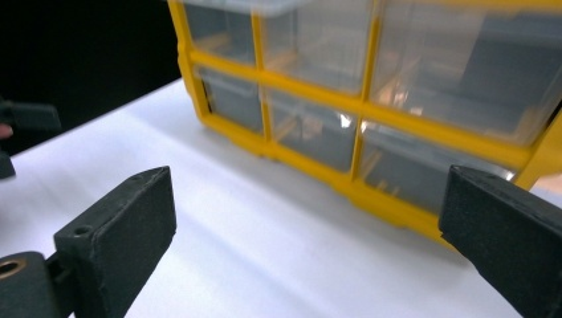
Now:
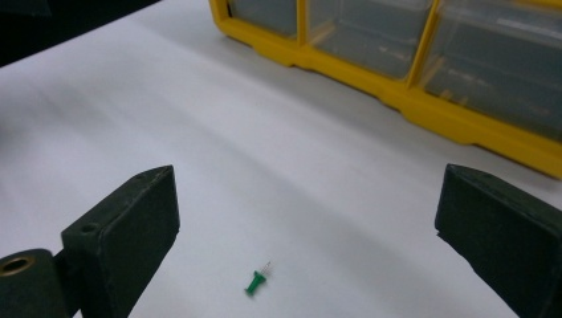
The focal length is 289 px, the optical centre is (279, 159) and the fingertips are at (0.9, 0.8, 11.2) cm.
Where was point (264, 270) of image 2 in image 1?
out of view
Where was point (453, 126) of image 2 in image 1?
[389, 212]
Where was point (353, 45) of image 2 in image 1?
[308, 143]
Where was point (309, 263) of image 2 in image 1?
out of view
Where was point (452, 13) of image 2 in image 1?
[371, 136]
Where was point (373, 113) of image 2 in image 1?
[327, 199]
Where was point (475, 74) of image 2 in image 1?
[402, 173]
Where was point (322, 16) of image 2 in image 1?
[282, 118]
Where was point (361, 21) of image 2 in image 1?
[311, 127]
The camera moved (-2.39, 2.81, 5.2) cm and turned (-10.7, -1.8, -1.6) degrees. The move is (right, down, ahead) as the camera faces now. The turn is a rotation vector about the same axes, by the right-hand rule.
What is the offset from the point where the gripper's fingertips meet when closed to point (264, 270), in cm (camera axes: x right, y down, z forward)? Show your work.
Match in image 1: out of view, so can't triangulate
Depth by eye ≈ 17.9 cm
Right of the camera = (x - centre x) × depth / focal length = (264 - 279) × 17.9 / 289 = -0.9 cm
Down from the camera = (y - centre y) × depth / focal length = (270 - 159) × 17.9 / 289 = 6.9 cm
Offset = (right, down, depth) - fingertips = (-0.9, 6.9, 17.9) - (0.9, 0.8, 11.2) = (-1.8, 6.1, 6.7) cm
Between the fingers? no
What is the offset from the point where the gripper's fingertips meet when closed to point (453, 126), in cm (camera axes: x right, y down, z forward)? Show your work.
Match in image 1: (389, 212)
Lens distortion: small
Without the rotation = (389, 212) rotated by (10.7, 1.8, 1.6) degrees = (397, 161)
Disparity in x = 397 - 453 = -56 px
Pixels from centre = 397 - 279 = 118 px
Depth = (focal length × move right - pixels from centre × move ahead) / disparity = (289 × (-2.39) - 118 × 5.2) / (-56) = (-690.71 - 613.6) / (-56) = -1304.31 / (-56) = 23.3 cm
Right of the camera = (x - centre x) × depth / focal length = (453 - 279) × 23.3 / 289 = 14.0 cm
Down from the camera = (y - centre y) × depth / focal length = (126 - 159) × 23.3 / 289 = -2.7 cm
Offset = (right, down, depth) - fingertips = (14.0, -2.7, 23.3) - (0.9, 0.8, 11.2) = (13.1, -3.5, 12.1) cm
Between the fingers? no
